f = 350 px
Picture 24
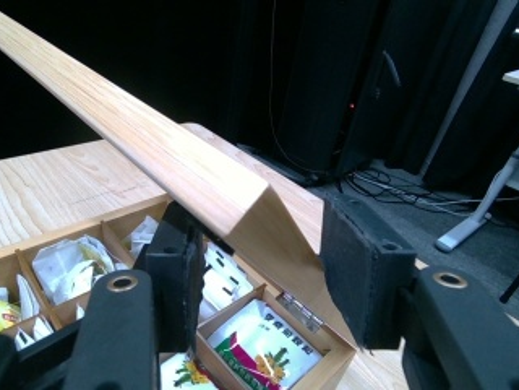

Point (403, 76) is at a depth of 70.9 inches.
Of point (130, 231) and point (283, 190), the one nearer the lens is point (130, 231).
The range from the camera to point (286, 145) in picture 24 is 72.4 inches.
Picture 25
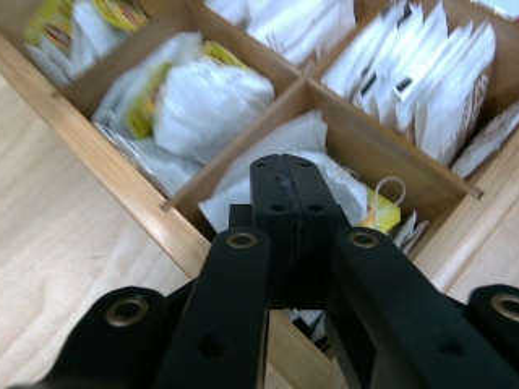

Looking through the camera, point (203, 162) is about 6.1 inches away.
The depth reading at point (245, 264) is 2.6 inches.
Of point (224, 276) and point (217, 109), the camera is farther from point (217, 109).
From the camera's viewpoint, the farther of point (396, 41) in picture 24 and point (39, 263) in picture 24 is point (396, 41) in picture 24.
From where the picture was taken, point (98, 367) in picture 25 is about 1.9 inches away.
